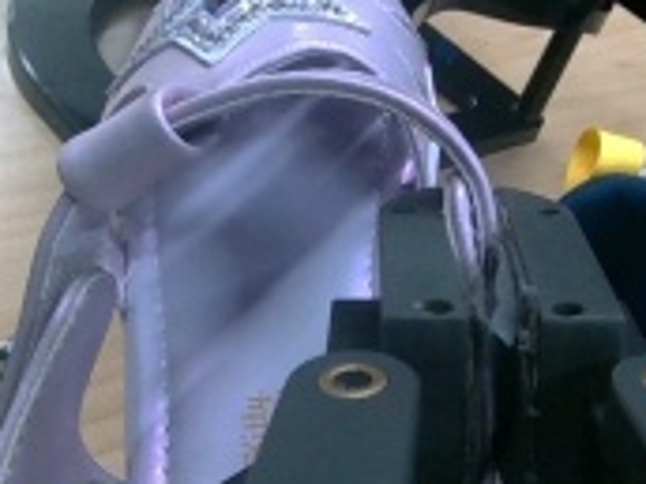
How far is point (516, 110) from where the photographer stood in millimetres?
485

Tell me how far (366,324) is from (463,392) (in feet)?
0.048

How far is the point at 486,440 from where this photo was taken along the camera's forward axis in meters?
0.093

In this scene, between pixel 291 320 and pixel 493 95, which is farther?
pixel 493 95

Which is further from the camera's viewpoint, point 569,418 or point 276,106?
point 276,106

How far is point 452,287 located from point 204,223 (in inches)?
2.18

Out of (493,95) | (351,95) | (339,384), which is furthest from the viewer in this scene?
(493,95)

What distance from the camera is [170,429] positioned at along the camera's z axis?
0.124 metres

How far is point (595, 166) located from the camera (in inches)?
11.14

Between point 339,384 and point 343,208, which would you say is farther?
point 343,208

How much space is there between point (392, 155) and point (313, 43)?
0.98 inches

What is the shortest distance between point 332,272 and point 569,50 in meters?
0.364

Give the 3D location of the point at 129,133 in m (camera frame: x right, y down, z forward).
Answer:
(-0.026, -0.015, 0.117)

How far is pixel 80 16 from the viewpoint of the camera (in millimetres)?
424

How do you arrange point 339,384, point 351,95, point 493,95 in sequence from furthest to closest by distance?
point 493,95 > point 351,95 > point 339,384

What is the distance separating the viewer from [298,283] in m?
0.139

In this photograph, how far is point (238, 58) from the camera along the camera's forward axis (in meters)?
0.140

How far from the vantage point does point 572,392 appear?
8.1 cm

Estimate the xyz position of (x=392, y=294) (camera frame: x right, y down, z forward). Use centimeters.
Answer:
(0.8, 0.6, 8.9)

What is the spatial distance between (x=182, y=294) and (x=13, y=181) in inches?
9.42

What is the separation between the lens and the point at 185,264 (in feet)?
0.438

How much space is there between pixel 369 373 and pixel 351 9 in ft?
0.350

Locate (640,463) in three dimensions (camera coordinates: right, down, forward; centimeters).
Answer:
(2.7, 1.9, 6.6)
